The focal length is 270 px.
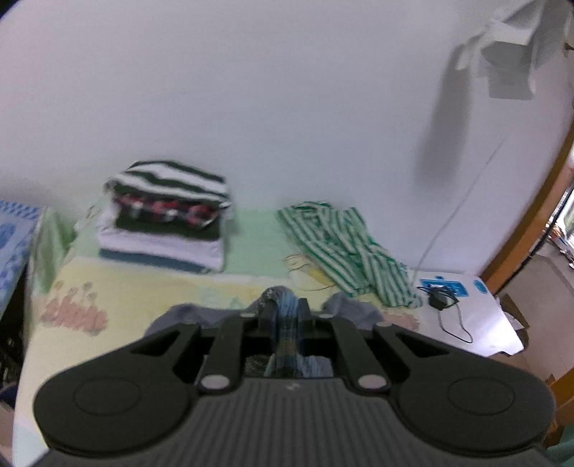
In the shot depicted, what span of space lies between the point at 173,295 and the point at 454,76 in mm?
856

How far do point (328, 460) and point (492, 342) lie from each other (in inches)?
44.75

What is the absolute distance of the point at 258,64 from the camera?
46.1 centimetres

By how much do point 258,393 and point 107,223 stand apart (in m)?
0.47

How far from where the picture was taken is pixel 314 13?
15.85 inches

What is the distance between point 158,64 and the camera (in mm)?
405

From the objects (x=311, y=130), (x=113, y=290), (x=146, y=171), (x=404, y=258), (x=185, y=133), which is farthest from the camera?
(x=404, y=258)

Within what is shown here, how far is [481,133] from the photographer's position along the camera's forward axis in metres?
0.67

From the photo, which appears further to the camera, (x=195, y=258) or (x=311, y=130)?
(x=311, y=130)

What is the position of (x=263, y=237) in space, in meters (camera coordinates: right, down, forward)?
(-0.075, -0.008, 0.632)

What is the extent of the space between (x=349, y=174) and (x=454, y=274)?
31.34 inches

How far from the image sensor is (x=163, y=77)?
0.43 metres

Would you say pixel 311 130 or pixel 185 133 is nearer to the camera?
pixel 185 133

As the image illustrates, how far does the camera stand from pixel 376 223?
82.1 cm

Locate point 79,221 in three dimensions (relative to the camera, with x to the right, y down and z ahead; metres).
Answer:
(-0.573, -0.053, 0.541)

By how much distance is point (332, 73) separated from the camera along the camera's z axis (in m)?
0.50

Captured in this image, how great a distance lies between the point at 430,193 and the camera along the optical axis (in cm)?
78.6

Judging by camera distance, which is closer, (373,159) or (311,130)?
(311,130)

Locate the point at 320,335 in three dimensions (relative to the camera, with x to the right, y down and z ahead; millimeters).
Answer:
(10, 36, 97)

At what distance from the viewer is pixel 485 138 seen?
2.240 feet

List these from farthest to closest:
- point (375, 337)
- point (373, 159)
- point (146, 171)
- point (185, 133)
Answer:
point (373, 159) > point (185, 133) > point (146, 171) > point (375, 337)

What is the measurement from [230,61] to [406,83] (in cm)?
41.8

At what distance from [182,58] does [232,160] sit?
0.27 meters
